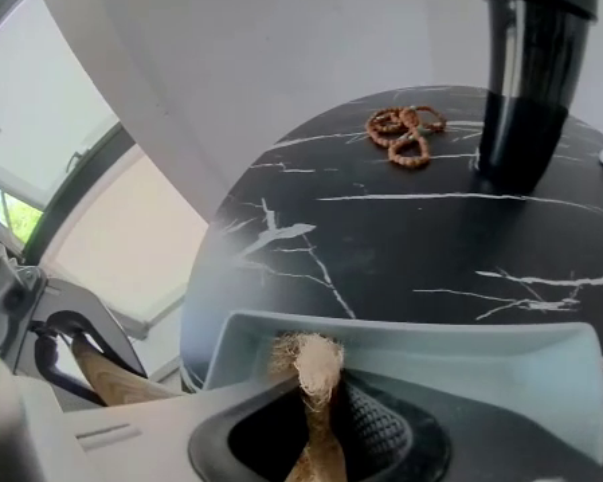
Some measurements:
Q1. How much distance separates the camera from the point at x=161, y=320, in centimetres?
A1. Roughly 110.3 centimetres.

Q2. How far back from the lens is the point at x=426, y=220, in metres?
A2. Roughly 0.152 metres.

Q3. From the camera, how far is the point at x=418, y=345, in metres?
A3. Roughly 0.084 metres.

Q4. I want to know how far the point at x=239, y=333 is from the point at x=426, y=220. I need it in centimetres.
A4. Roughly 16.4 centimetres.

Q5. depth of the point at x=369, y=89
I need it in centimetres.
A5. Roughly 45.0 centimetres.

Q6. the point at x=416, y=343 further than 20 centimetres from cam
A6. No.

